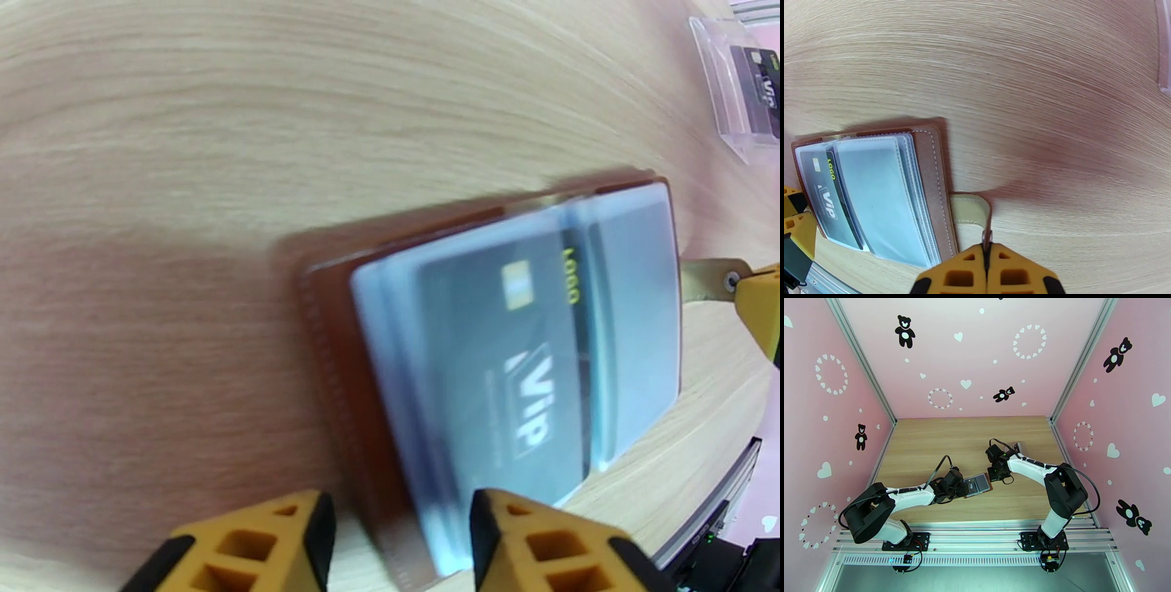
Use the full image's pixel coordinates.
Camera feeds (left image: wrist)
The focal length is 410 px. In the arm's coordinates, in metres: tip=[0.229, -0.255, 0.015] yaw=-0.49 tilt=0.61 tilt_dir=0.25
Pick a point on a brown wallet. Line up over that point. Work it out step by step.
Brown wallet: pixel (332, 321)
Where the gripper would land: (399, 502)
Error right in the picture ≈ -0.015 m
Error up in the picture ≈ 0.045 m
Picture right, in the arm's axes = (cos(yaw), sin(yaw)) = (cos(-0.49), sin(-0.49)) = (0.882, -0.471)
Picture up, in the arm's axes = (-sin(yaw), cos(yaw)) = (0.471, 0.882)
Move = error right × picture right + error up × picture up = -0.015 × (0.882, -0.471) + 0.045 × (0.471, 0.882) = (0.008, 0.047) m
Goal = tip + move = (0.229, -0.255) + (0.008, 0.047) = (0.237, -0.208) m
Length of the move = √(0.008² + 0.047²) = 0.048 m
Lined up before the move (within 0.02 m)? 0.048 ≥ 0.02, so no
